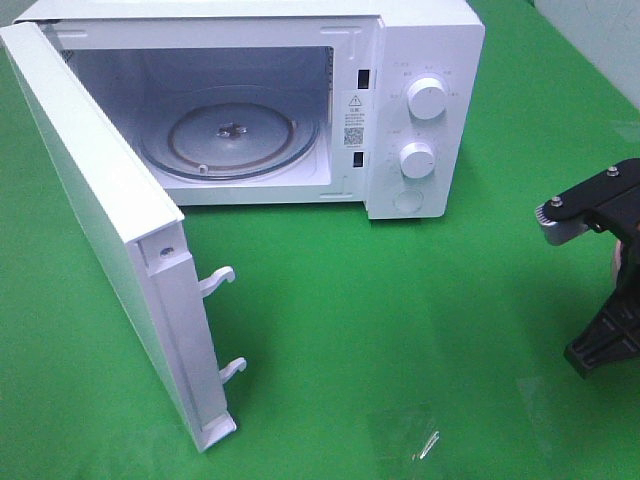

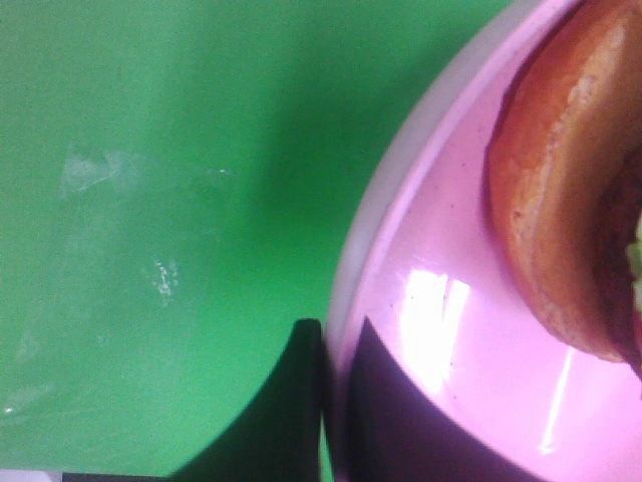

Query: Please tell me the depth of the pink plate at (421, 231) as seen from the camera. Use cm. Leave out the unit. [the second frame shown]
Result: 12.4
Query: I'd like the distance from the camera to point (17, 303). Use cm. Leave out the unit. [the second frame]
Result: 17.4
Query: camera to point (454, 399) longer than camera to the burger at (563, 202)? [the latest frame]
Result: yes
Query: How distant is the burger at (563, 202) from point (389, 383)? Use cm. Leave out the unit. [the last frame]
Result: 6.4
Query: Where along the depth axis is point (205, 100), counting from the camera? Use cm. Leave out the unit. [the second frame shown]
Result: 17.6
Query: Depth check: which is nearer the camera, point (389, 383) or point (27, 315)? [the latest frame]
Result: point (389, 383)
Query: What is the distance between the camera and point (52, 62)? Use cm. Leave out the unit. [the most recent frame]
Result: 15.9
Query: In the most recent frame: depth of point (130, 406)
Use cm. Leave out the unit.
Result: 19.7
